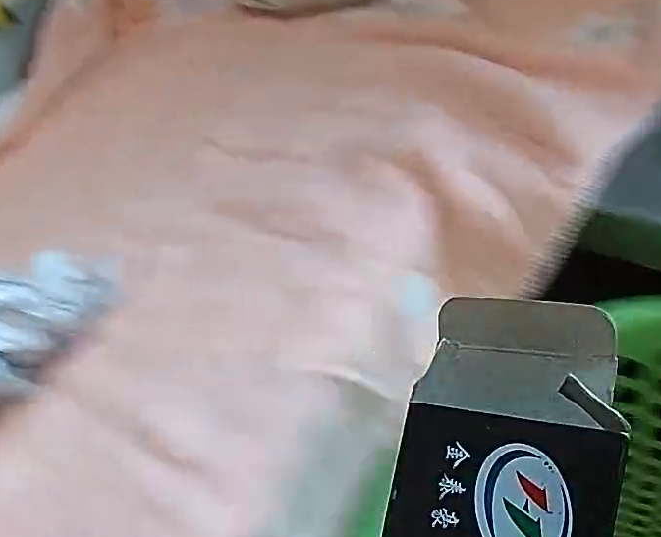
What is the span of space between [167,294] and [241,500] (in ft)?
0.372

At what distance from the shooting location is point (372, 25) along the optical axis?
392 mm

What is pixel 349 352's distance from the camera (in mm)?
224

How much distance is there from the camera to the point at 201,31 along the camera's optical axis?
1.642 feet

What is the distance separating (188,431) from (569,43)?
274 mm

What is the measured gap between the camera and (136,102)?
44.8cm

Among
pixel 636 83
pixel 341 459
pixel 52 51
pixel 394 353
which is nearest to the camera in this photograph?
pixel 341 459

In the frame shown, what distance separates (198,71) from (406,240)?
271 mm

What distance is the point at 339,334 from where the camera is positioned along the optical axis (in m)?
0.227

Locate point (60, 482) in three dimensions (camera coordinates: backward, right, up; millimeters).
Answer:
(-226, -117, -80)

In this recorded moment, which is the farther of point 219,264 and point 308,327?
point 219,264

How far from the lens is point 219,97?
1.288 feet

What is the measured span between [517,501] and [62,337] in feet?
0.829

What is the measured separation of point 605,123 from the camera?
25.1cm

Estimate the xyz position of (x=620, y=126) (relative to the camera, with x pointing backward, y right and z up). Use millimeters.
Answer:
(-251, 126, 72)

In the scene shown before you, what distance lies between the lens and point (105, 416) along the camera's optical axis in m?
0.238

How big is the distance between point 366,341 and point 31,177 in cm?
35.0

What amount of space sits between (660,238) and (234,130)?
24.0 cm

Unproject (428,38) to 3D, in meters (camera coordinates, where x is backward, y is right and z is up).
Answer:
(-0.335, 0.049, 0.137)

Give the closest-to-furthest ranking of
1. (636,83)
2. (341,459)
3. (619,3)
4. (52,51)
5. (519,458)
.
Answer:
(519,458), (341,459), (636,83), (619,3), (52,51)

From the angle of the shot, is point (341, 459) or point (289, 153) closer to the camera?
point (341, 459)

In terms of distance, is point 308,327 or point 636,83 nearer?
point 308,327

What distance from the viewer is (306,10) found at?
45.5 centimetres
